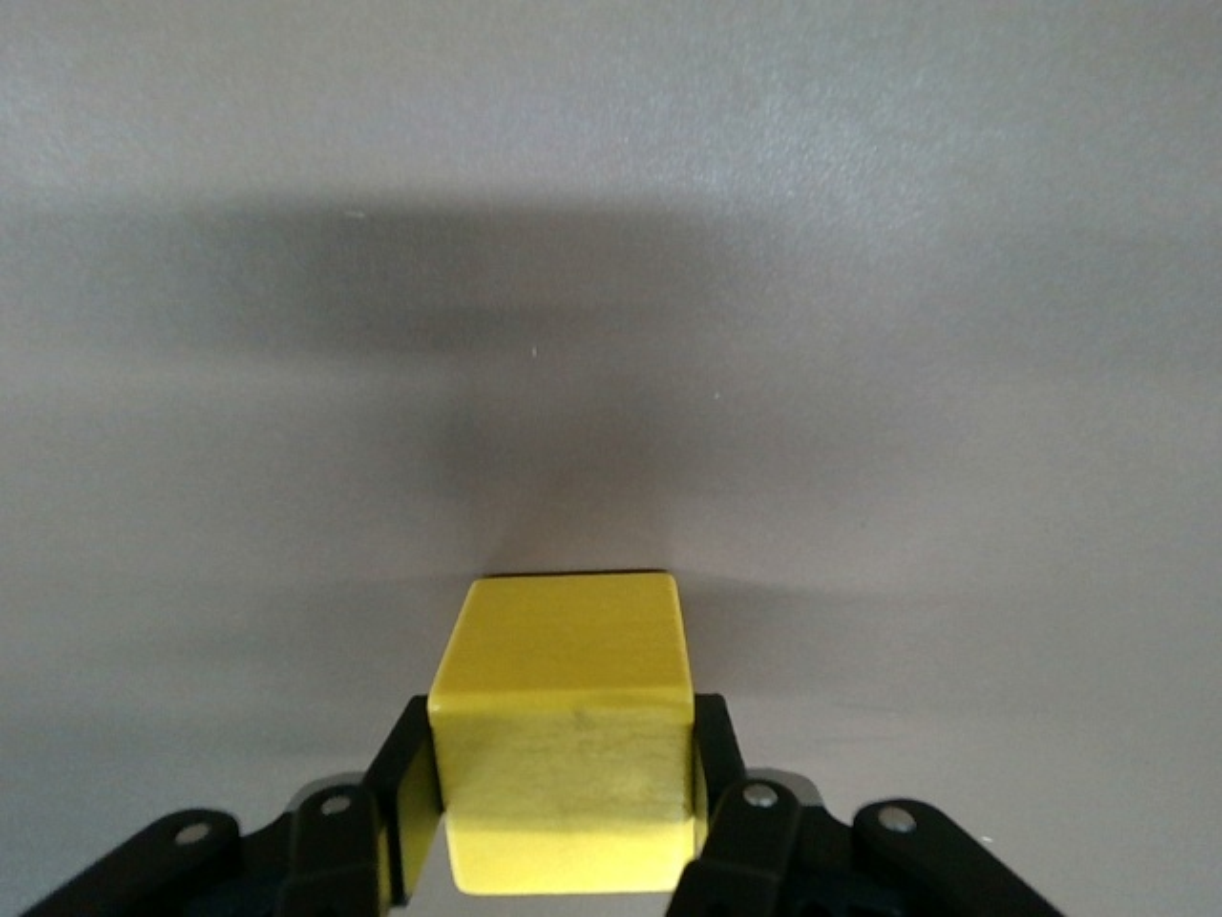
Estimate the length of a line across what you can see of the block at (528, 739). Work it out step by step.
True size ≈ 4.8 cm
Edges: (433, 749), (693, 722)
Size in pixels = √((693 - 433)² + (749 - 722)²) = 261 px
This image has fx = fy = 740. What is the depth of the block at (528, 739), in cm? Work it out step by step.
Depth = focal length · true size / size in pixels = 740 · 4.8 / 261 = 13.6 cm
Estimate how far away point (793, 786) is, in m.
0.123
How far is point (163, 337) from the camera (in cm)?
16.2
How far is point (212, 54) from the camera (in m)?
0.144
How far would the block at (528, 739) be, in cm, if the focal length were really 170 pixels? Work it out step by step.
Depth = focal length · true size / size in pixels = 170 · 4.8 / 261 = 3.1 cm
